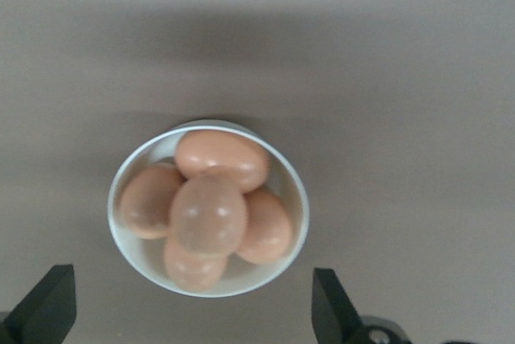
Question: Give the straight-line distance between the bowl at (208, 208) and the tool tip.
Answer: 5 cm

